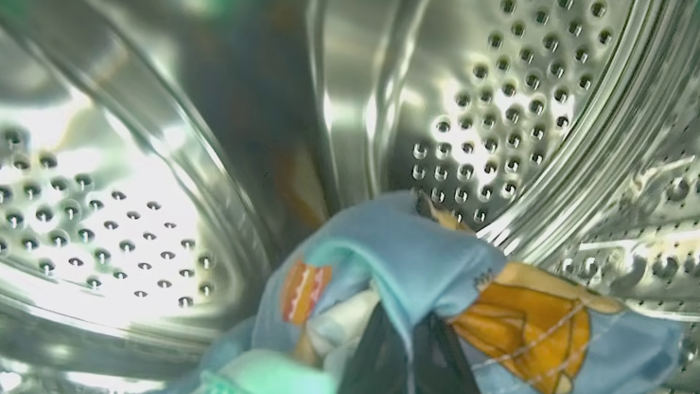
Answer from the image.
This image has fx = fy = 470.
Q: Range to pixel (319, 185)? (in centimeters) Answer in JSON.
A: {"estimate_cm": 29.7}
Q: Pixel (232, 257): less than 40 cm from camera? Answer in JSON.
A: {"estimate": true}
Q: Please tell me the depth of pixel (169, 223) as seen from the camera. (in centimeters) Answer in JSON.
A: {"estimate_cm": 31.8}
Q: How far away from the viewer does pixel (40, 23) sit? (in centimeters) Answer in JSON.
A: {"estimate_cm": 26.0}
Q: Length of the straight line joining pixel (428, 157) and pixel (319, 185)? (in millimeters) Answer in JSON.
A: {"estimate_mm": 74}
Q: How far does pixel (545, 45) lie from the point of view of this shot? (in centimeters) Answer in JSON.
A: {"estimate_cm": 27.5}
